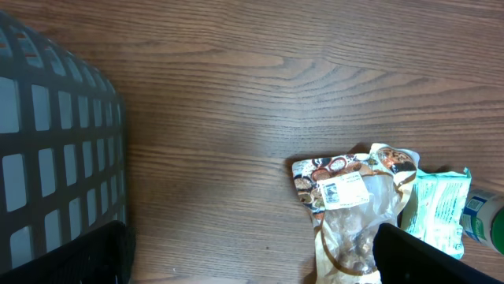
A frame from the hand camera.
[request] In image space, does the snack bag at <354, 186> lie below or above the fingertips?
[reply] In the picture, the snack bag at <354, 186> is above the fingertips.
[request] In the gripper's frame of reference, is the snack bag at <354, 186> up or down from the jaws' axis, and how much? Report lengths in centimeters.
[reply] It's 9.8 centimeters down.
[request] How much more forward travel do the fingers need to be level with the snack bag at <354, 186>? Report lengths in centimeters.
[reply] The snack bag at <354, 186>: 16.6 centimeters.
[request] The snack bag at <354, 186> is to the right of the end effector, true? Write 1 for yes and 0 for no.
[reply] 1
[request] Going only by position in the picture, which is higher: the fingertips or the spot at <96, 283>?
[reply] The fingertips are higher in the picture.
